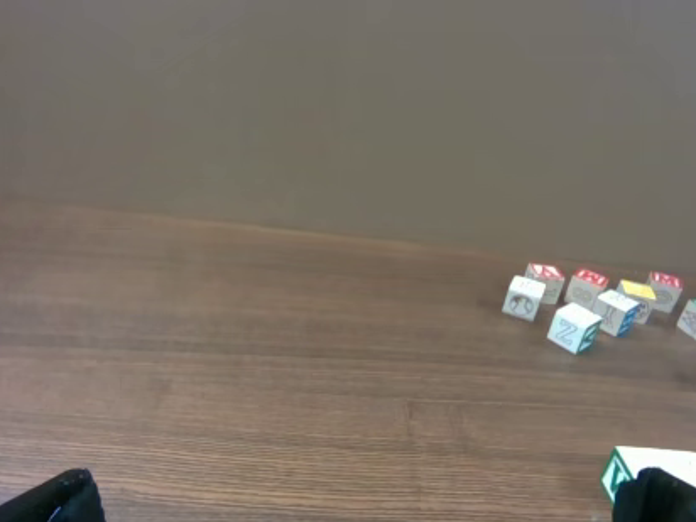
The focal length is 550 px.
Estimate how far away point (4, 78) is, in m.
0.529
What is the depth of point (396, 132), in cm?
57.4
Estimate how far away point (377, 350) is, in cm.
43.9
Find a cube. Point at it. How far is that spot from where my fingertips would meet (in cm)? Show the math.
Where the fingertips would meet: at (362, 499), depth ≈ 9.5 cm
Cube: at (575, 326), depth ≈ 46.8 cm
Forward = object depth - fingertip depth = 46.8 - 9.5 = 37.3 cm
Right of the fingertips ≈ 17.8 cm
Down from the fingertips ≈ -1.5 cm
Straight-line distance = √(forward² + right² + down²) = √(37.3² + 17.8² + (-1.5)²) = 41.4 cm
